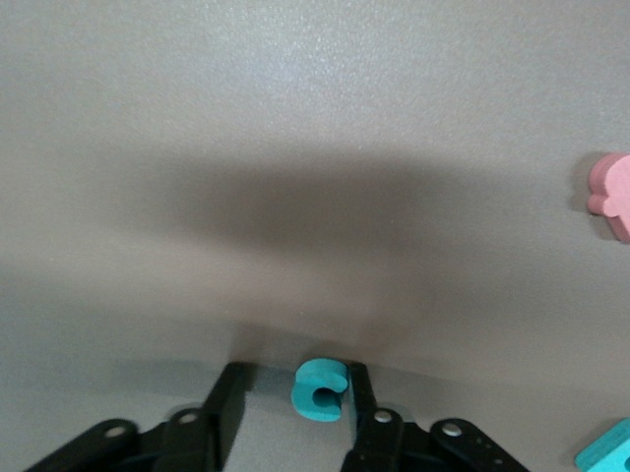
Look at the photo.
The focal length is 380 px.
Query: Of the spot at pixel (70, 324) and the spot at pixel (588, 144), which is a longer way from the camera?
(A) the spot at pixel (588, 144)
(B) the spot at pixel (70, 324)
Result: (B) the spot at pixel (70, 324)
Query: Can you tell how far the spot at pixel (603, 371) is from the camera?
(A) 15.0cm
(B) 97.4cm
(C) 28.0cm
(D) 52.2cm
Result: (A) 15.0cm
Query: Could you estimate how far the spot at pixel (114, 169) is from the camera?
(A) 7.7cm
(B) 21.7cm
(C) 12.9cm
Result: (C) 12.9cm
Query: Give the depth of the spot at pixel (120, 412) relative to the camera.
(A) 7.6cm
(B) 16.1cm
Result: (B) 16.1cm
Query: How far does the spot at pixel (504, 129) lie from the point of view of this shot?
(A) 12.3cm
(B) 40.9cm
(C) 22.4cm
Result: (A) 12.3cm
